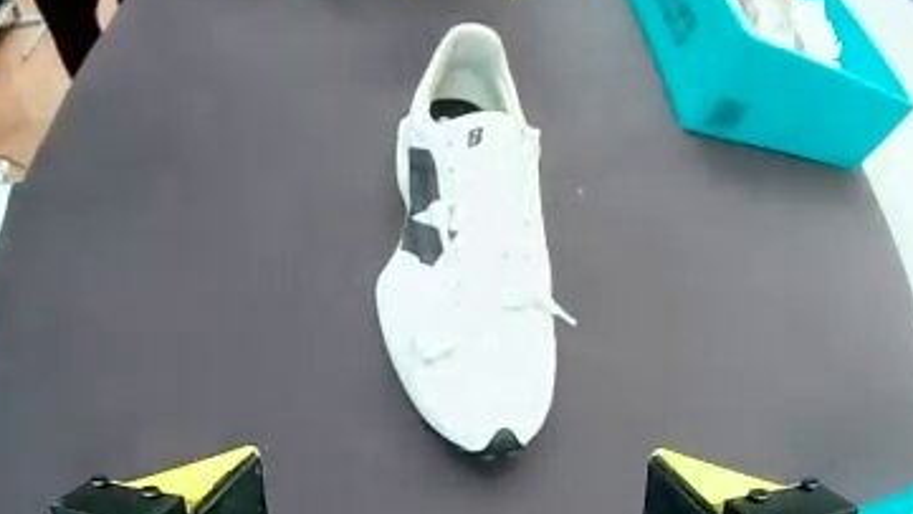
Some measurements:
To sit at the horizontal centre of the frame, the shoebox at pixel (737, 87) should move left.
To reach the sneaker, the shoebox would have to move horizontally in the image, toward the left.
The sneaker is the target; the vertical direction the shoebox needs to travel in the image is down.
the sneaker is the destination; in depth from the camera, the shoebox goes closer
